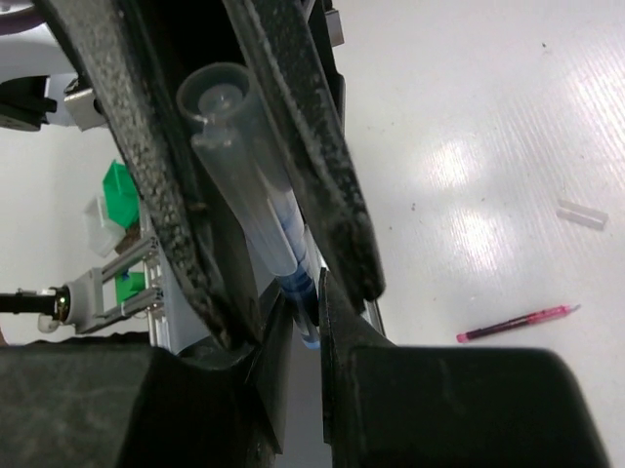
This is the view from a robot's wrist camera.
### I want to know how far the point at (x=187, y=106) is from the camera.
~4.9cm.

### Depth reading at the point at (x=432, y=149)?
~46.8cm.

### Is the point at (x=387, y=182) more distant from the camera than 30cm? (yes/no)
Yes.

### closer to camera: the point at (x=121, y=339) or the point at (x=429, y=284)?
The point at (x=429, y=284).

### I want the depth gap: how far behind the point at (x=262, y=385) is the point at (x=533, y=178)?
~31.6cm.

